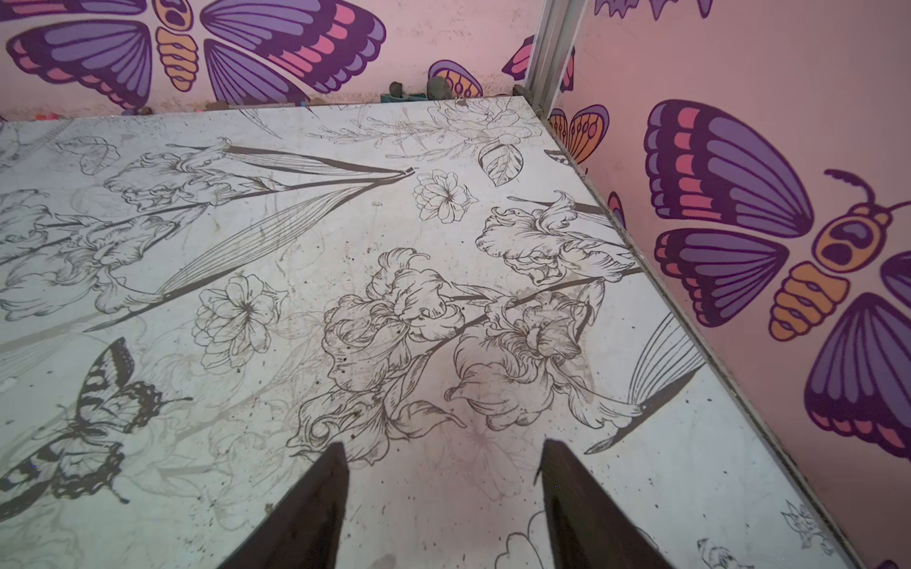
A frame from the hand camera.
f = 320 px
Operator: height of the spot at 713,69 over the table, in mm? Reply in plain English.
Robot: It's 98 millimeters up.
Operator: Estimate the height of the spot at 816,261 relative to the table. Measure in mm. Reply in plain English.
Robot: It's 54 millimeters up.
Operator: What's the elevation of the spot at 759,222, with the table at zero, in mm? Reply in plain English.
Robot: It's 48 millimeters up.
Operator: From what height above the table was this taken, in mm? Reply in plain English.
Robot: It's 189 millimeters up.
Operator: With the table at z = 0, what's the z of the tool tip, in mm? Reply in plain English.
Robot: I'd estimate 83 millimeters.
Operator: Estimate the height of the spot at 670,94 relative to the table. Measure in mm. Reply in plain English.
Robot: Its height is 71 millimeters.
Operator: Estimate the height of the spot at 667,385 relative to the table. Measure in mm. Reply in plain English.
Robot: Its height is 0 millimeters.
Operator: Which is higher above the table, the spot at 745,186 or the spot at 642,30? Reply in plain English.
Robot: It's the spot at 642,30.
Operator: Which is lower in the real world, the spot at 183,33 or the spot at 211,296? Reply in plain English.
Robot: It's the spot at 211,296.
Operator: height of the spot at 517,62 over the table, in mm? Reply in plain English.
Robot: Its height is 18 millimeters.
